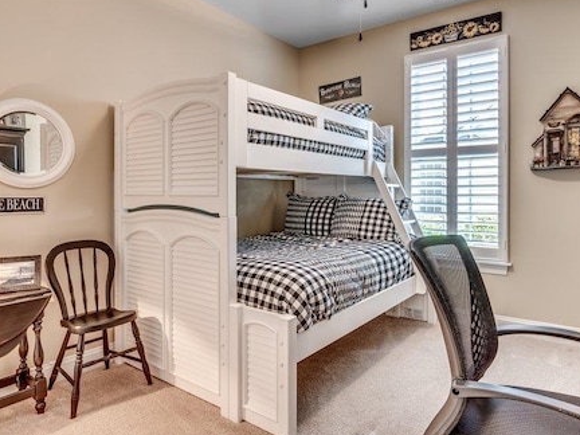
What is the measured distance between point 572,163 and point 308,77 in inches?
108

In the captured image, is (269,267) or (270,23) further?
(270,23)

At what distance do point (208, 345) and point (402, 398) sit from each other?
1138mm

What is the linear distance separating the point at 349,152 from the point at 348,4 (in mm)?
1355

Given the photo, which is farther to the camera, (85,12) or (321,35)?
(321,35)

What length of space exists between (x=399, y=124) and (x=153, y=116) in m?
2.36

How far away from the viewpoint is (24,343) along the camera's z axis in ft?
7.47

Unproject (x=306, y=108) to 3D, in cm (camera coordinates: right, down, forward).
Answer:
(11, -74, 264)

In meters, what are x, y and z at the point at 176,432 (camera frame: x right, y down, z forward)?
(-0.55, 1.04, 2.03)

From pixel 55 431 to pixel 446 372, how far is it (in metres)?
2.23

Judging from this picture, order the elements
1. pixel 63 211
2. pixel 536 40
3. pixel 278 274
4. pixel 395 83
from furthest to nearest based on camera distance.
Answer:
pixel 395 83 > pixel 536 40 > pixel 63 211 > pixel 278 274

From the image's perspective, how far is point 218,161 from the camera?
2.13m

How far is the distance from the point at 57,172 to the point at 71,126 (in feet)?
1.04

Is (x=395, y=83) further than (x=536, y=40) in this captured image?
Yes

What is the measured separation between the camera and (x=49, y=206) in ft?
8.23

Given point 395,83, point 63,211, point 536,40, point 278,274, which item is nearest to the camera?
point 278,274

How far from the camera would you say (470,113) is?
3.38 meters

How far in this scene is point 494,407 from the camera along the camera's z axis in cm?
123

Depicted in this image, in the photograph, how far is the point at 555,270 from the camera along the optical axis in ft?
10.3

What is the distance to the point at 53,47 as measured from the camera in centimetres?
246

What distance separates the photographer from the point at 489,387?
1.01 metres

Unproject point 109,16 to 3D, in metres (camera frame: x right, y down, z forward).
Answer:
(-1.25, -1.40, 2.72)

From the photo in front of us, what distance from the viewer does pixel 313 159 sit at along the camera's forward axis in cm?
273
